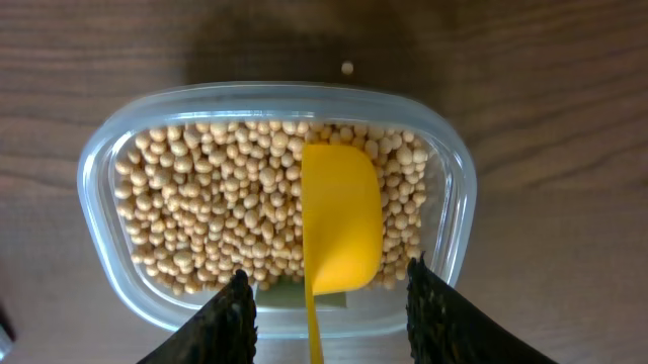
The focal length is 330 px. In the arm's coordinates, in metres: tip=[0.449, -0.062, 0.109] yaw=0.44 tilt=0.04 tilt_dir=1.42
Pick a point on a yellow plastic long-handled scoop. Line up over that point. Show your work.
Yellow plastic long-handled scoop: pixel (340, 191)
Spot straight below the gripper: (319, 231)
Gap right in the image ≈ 0.009 m
Gap up in the image ≈ 0.014 m
Image right, in the arm's axes = (cos(yaw), sin(yaw)) = (cos(0.44), sin(0.44)) = (0.905, 0.426)
Image up, in the arm's axes = (-sin(yaw), cos(yaw)) = (-0.426, 0.905)
Move = gap right × image right + gap up × image up = 0.009 × (0.905, 0.426) + 0.014 × (-0.426, 0.905) = (0.002, 0.017) m
Goal = tip + move = (0.449, -0.062) + (0.002, 0.017) = (0.451, -0.045) m
Length of the move = √(0.002² + 0.017²) = 0.017 m
Lined up before the move (within 0.02 m)? 0.017 < 0.02, so yes
